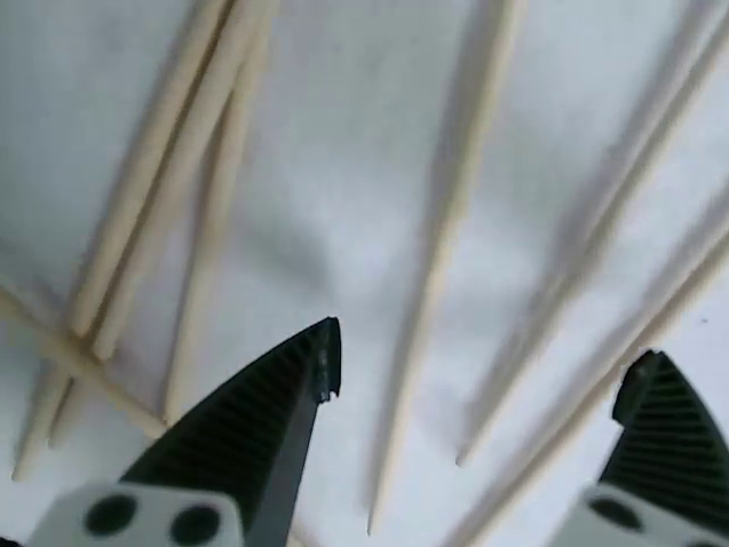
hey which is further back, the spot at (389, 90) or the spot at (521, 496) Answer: the spot at (521, 496)
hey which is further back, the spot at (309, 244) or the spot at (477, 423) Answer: the spot at (477, 423)
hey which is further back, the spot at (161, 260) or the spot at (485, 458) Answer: the spot at (485, 458)
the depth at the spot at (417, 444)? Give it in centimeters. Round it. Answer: approx. 16 centimeters
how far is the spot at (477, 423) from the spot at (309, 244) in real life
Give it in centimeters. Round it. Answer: approx. 7 centimeters
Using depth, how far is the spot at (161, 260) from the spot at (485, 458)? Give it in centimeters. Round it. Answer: approx. 11 centimeters
